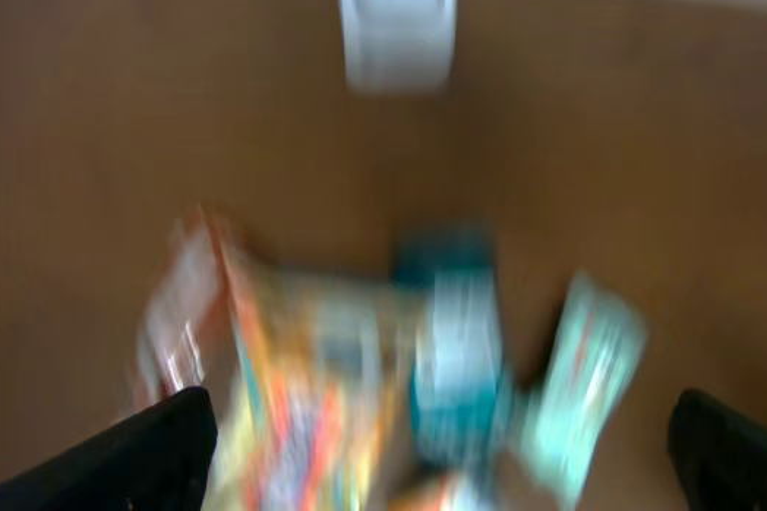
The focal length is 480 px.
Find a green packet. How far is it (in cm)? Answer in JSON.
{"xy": [562, 413], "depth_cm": 34.7}
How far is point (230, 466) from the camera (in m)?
0.320
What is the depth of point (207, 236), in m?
0.375
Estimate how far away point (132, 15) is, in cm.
41.6
